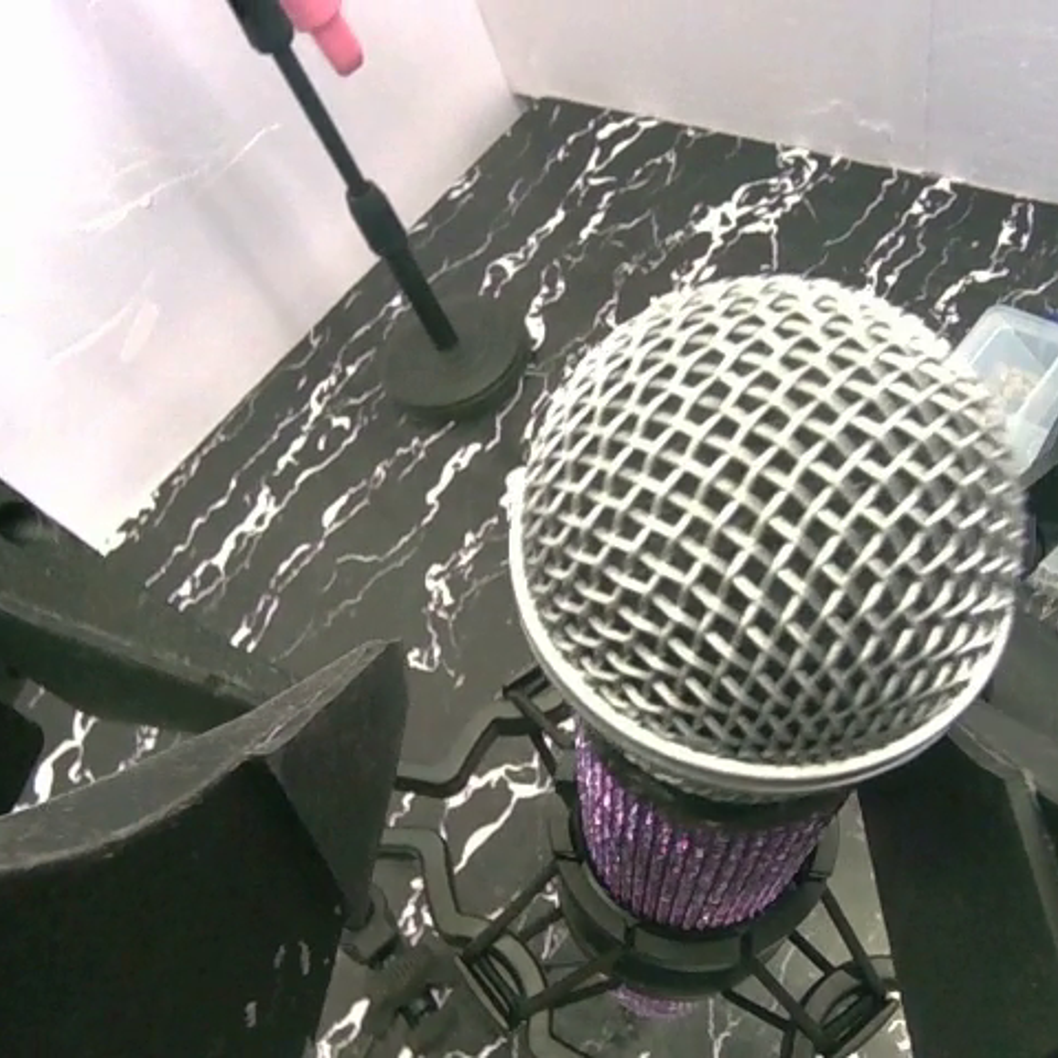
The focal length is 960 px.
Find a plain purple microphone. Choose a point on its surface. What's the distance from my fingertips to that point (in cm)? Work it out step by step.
Where the fingertips would meet: pixel (622, 661), depth ≈ 14.9 cm
Plain purple microphone: pixel (765, 527), depth ≈ 7.9 cm
Ahead = object depth - fingertip depth = 7.9 - 14.9 = -7.0 cm
Right of the fingertips ≈ 1.3 cm
Down from the fingertips ≈ -2.0 cm
Distance = √(ahead² + right² + down²) = √((-7.0)² + 1.3² + (-2.0)²) = 7.4 cm
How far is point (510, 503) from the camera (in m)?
0.599
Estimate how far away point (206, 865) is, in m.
0.082
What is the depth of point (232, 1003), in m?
0.087
